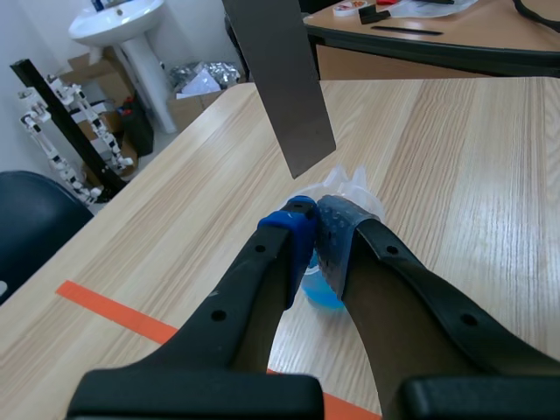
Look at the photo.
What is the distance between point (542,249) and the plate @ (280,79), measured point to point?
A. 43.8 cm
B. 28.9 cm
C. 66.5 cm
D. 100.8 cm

B

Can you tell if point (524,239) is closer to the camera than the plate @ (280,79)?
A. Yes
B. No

B

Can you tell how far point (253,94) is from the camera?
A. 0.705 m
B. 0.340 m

A

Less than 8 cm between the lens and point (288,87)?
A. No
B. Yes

A

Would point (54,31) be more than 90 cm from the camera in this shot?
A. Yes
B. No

A

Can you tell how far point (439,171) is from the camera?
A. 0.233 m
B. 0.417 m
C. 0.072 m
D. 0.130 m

B

